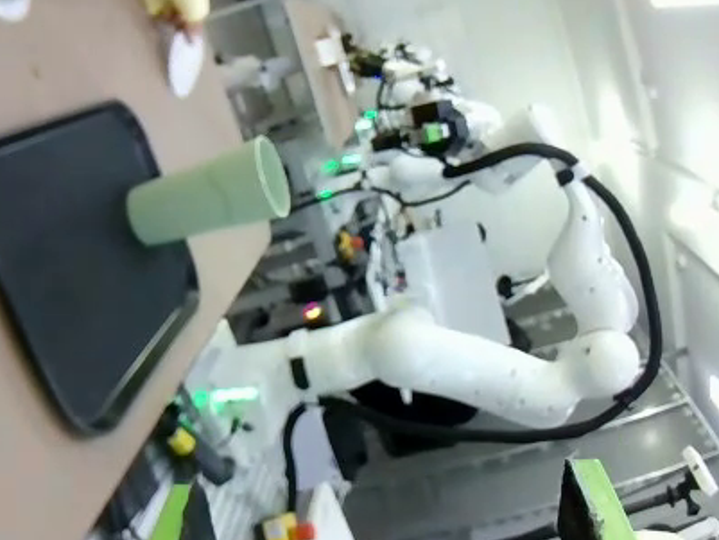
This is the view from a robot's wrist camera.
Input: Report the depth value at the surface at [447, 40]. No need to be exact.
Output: 4.9 m.
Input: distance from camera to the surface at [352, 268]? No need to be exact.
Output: 2.6 m.
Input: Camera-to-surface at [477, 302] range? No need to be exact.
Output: 2.5 m.
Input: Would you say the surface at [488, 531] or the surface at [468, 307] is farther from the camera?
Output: The surface at [488, 531].
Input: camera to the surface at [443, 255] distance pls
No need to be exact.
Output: 2.7 m.
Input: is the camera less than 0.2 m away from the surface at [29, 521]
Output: No.
